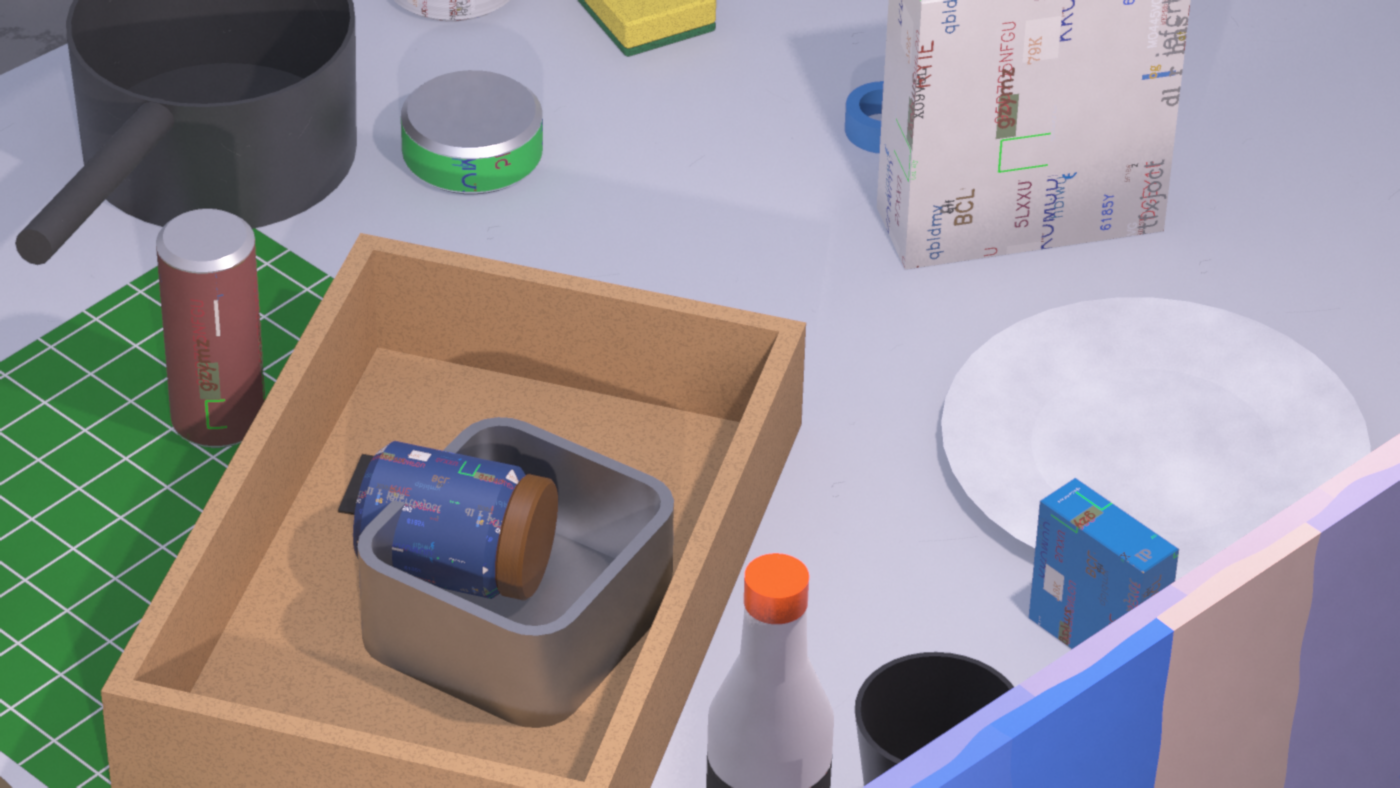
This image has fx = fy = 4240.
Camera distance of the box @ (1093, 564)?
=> I'd estimate 2.20 m.
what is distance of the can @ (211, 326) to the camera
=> Its depth is about 2.29 m.
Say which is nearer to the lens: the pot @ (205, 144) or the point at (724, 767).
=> Should be the point at (724, 767).
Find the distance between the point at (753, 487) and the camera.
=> That's 2.28 m.
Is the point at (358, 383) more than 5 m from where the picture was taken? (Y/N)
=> N.
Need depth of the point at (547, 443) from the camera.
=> 2.26 m from the camera.
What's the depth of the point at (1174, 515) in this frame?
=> About 2.32 m.
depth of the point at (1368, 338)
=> Close to 2.45 m.
